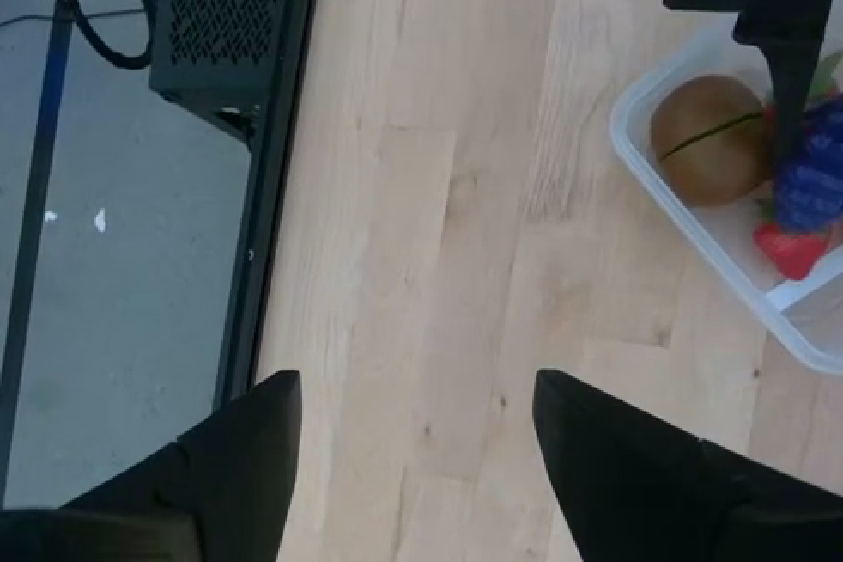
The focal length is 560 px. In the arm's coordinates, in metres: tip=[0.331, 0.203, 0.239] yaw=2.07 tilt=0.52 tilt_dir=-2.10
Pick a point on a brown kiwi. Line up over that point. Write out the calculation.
Brown kiwi: at (716, 169)
Spot straight below the gripper: (503, 367)
Offset right in the image ≈ 0.110 m
Offset up in the image ≈ 0.099 m
Image right, in the arm's axes = (cos(yaw), sin(yaw)) = (cos(2.07), sin(2.07)) = (-0.479, 0.878)
Image up, in the arm's axes = (-sin(yaw), cos(yaw)) = (-0.878, -0.479)
Move = offset right × image right + offset up × image up = 0.110 × (-0.479, 0.878) + 0.099 × (-0.878, -0.479) = (-0.140, 0.049) m
Goal = tip + move = (0.331, 0.203) + (-0.140, 0.049) = (0.191, 0.252) m
Length of the move = √((-0.140)² + 0.049²) = 0.148 m
Lined up to begin with (within 0.02 m)? 0.148 ≥ 0.02, so no
